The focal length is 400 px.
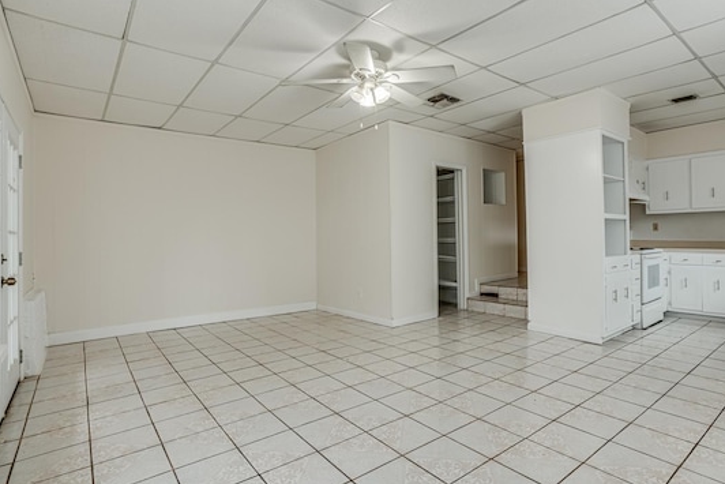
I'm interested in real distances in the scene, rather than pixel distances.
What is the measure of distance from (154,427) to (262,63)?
113 inches

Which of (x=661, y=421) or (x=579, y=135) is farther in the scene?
(x=579, y=135)

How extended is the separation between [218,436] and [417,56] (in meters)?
3.14

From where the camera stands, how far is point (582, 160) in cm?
432

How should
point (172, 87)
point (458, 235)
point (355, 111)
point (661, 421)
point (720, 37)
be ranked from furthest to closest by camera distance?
1. point (458, 235)
2. point (355, 111)
3. point (172, 87)
4. point (720, 37)
5. point (661, 421)

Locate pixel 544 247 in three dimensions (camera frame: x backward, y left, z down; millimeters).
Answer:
(-4719, -2178, 62)

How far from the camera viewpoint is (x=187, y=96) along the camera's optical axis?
4.30 metres

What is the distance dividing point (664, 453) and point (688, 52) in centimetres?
316

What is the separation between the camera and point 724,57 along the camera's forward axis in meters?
3.32

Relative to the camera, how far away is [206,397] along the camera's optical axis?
3.18 meters

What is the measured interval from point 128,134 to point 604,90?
18.7 feet

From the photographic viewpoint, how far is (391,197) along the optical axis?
5.32m

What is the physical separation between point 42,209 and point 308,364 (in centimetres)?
365

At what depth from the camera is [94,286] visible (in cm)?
517

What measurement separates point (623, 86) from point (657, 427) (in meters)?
3.31

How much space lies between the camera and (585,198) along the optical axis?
4.32 m

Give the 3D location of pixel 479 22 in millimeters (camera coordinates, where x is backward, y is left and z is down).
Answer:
(-2806, -832, -1559)

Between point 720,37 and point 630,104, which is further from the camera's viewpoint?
point 630,104

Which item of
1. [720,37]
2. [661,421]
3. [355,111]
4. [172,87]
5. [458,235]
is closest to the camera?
[661,421]

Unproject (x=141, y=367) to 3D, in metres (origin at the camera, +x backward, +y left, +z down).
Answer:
(-3.99, 2.09, 1.19)

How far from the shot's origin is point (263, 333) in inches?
206

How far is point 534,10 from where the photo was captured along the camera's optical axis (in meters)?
2.65
